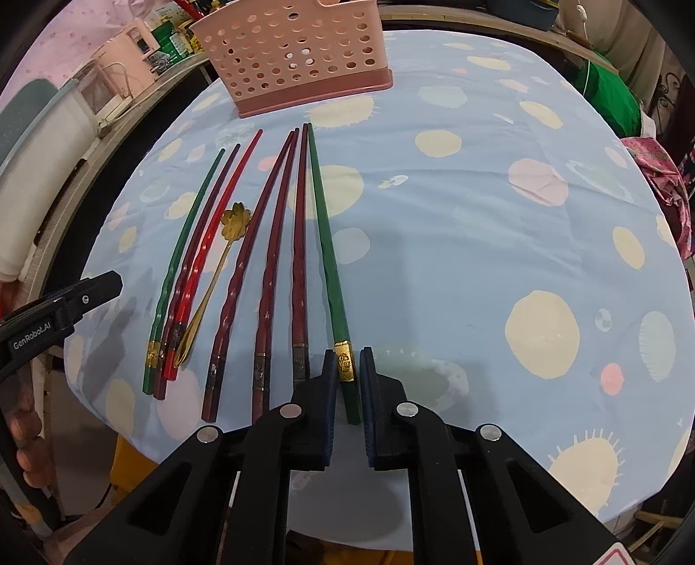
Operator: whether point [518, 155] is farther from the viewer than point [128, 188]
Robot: no
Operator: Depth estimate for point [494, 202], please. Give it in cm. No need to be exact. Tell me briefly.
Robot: The camera is 15 centimeters from point [494, 202].
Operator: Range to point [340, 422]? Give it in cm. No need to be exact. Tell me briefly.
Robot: About 12 centimeters.
